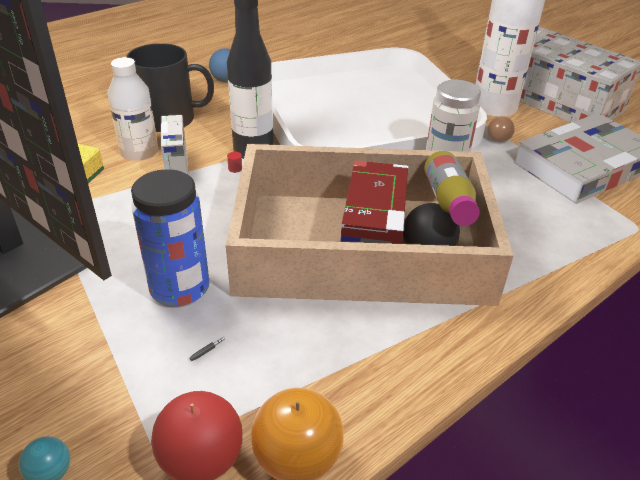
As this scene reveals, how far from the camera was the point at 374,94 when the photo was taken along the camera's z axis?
107.9 cm

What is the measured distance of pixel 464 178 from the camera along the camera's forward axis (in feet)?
2.335

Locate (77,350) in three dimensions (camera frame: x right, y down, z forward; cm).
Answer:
(-24.7, 11.3, 64.6)

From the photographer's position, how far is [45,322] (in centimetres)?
67.3

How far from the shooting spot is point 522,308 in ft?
2.317

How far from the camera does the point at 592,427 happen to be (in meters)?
1.673

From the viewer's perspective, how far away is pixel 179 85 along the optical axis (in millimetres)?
942

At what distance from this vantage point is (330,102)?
41.48 inches

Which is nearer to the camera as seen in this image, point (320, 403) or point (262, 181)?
point (320, 403)

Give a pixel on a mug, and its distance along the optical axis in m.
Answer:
[169, 80], 0.926 m

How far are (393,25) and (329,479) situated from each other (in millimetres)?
1027

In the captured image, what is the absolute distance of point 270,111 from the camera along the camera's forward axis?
890 millimetres

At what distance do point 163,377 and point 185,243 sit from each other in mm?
134

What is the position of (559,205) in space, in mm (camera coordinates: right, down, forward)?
(323, -47, 855)

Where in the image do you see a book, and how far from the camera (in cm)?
(582, 157), 88.1 cm

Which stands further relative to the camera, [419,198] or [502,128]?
[502,128]

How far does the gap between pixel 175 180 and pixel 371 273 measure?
22.6 centimetres

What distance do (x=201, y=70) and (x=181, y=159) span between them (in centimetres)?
18.8

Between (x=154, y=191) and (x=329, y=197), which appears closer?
(x=154, y=191)
